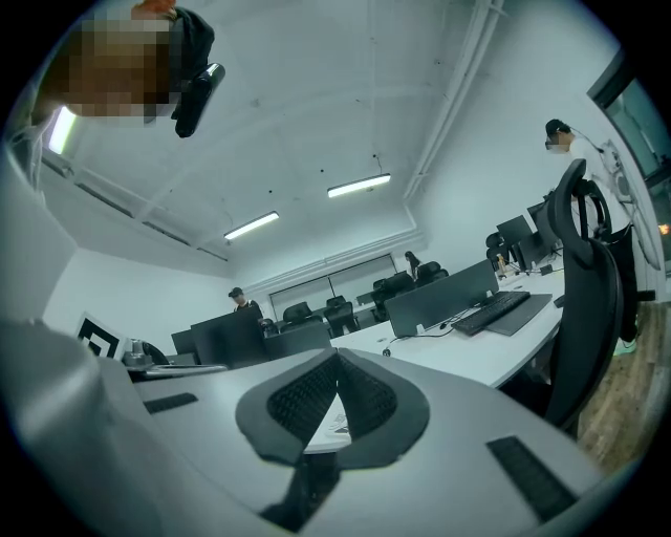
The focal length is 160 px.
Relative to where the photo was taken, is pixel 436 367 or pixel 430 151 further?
pixel 430 151

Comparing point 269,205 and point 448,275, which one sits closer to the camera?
point 448,275

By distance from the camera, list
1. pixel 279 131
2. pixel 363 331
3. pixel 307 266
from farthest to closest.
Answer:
pixel 307 266, pixel 279 131, pixel 363 331

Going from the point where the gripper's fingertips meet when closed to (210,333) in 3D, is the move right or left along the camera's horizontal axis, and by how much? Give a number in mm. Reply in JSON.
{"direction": "left", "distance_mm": 830}

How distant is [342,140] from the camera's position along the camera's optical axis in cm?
222.6

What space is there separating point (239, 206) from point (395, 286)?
129.70 inches

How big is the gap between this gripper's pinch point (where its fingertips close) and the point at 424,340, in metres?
0.836

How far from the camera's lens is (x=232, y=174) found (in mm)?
2160

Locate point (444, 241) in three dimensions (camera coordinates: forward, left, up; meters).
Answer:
(3.013, -2.270, 0.581)

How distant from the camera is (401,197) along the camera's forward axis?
3.801 metres

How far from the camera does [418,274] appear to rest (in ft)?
6.596

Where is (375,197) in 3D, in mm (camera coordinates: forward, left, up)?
(3910, -992, 1874)

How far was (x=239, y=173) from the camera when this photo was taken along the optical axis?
7.241ft

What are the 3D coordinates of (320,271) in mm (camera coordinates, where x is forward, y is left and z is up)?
(3906, 444, -58)

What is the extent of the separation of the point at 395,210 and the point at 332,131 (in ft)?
7.790

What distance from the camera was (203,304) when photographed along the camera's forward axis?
2.865 meters

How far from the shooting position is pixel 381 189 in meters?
3.656

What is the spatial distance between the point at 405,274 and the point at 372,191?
275.5 cm

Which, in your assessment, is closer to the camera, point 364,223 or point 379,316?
point 379,316

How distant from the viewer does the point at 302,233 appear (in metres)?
3.894

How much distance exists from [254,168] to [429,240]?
4.030 metres

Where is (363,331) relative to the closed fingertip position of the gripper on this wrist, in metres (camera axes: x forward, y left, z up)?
(1.263, -0.234, -0.519)

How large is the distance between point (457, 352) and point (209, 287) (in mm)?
4488

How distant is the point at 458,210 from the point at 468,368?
2946 millimetres

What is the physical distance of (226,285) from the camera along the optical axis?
151.33 inches

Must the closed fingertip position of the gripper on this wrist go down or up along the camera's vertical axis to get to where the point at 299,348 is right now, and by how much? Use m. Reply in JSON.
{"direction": "down", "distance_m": 0.428}

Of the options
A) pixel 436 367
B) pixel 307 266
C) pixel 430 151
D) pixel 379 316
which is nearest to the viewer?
pixel 436 367
